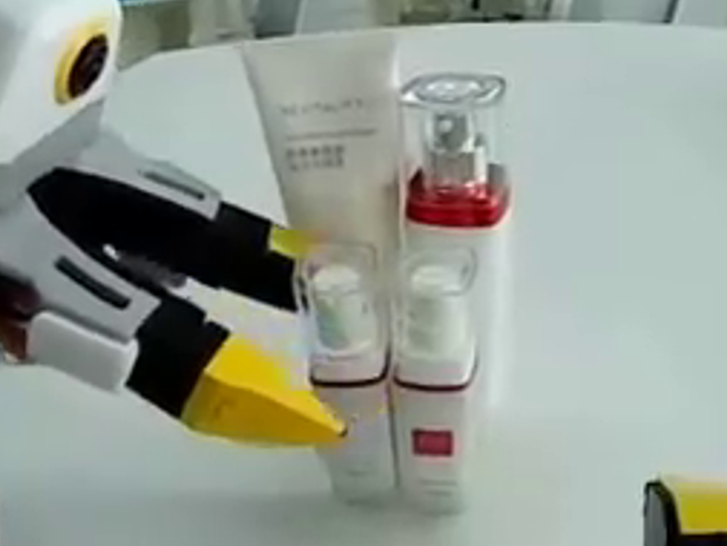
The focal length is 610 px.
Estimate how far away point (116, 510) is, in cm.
25.8
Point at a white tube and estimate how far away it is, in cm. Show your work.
Position in the image: (329, 84)
Edges: (272, 156), (399, 151)
Size in the image = sqrt((399 - 272)**2 + (156 - 151)**2) = 127 px
Physical size ~ 4.9 cm
Distance = focal length * physical size / size in the image = 610 * 4.9 / 127 = 23.5 cm
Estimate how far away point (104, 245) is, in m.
0.22
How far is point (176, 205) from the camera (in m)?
0.21
